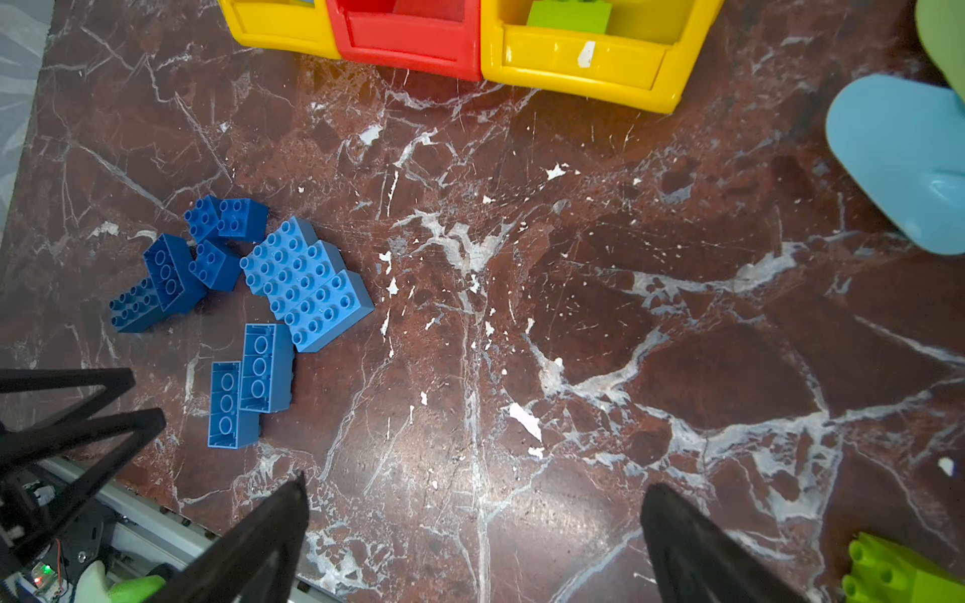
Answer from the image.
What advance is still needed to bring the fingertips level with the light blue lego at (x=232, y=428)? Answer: Approx. 14.3 cm.
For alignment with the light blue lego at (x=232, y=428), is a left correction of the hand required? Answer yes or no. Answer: yes
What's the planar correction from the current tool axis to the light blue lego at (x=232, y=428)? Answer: 18.8 cm to the left; 12.0 cm down.
